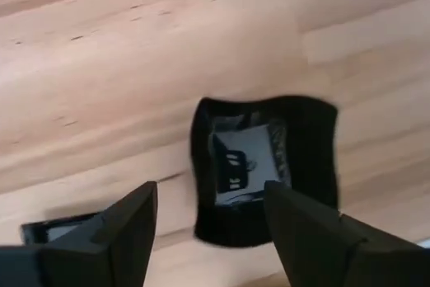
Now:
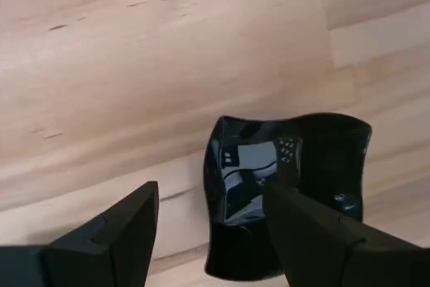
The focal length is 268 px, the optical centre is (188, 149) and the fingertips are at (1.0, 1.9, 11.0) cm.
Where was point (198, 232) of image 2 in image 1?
[187, 210]
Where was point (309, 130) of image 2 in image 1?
[283, 112]
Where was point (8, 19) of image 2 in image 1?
[40, 33]
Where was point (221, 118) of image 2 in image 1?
[202, 100]
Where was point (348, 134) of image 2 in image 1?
[318, 115]
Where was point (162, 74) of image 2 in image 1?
[160, 72]
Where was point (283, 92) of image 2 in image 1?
[265, 85]
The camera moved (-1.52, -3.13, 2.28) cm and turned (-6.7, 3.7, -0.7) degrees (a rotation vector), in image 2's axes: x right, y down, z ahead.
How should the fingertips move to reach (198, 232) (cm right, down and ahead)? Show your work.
Match in image 1: (187, 210)
Lens distortion: small
With the camera's turn undone = (187, 210) rotated by (6.7, -3.7, 0.7) degrees = (169, 178)
Parallax in y = 178 - 232 = -54 px
Pixels from centre = 178 - 149 = 29 px
Depth = (focal length * move down - pixels from centre * move ahead) / parallax = (268 * (-3.13) - 29 * 2.28) / (-54) = (-838.84 - 66.12) / (-54) = -904.96 / (-54) = 16.8 cm
Right of the camera = (x - centre x) * depth / focal length = (198 - 188) * 16.8 / 268 = 0.6 cm
Down from the camera = (y - centre y) * depth / focal length = (232 - 149) * 16.8 / 268 = 5.2 cm
Offset = (right, down, depth) - fingertips = (0.6, 5.2, 16.8) - (1.0, 1.9, 11.0) = (-0.4, 3.3, 5.8) cm
If I closed now, would that point be between the fingertips? no
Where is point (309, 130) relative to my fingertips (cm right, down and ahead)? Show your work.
Match in image 1: (283, 112)
Lens distortion: small
With the camera's turn undone = (283, 112) rotated by (6.7, -3.7, 0.7) degrees = (266, 82)
Parallax in y = 82 - 130 = -48 px
Pixels from centre = 82 - 149 = -67 px
Depth = (focal length * move down - pixels from centre * move ahead) / parallax = (268 * (-3.13) - (-67) * 2.28) / (-48) = (-838.84 - (-152.76)) / (-48) = -686.08 / (-48) = 14.3 cm
Right of the camera = (x - centre x) * depth / focal length = (309 - 188) * 14.3 / 268 = 6.5 cm
Down from the camera = (y - centre y) * depth / focal length = (130 - 149) * 14.3 / 268 = -1.0 cm
Offset = (right, down, depth) - fingertips = (6.5, -1.0, 14.3) - (1.0, 1.9, 11.0) = (5.5, -2.9, 3.3) cm
If I closed now, would that point be between the fingertips? no
